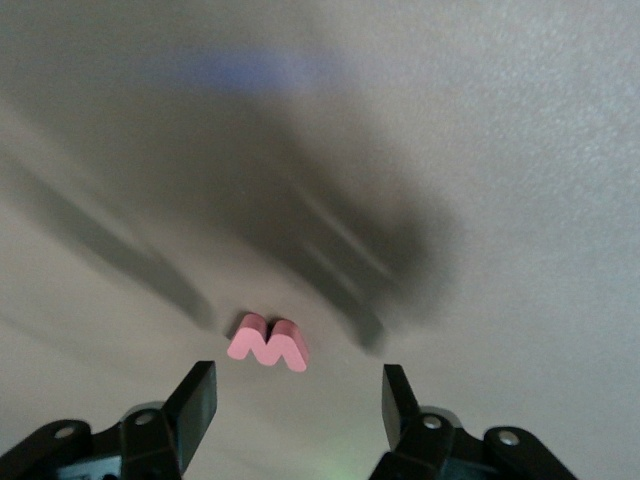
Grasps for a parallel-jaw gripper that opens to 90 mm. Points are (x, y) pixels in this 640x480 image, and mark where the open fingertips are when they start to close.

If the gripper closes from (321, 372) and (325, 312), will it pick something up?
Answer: No

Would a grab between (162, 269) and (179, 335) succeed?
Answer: No

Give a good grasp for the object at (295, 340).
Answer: [[224, 294], [316, 376]]

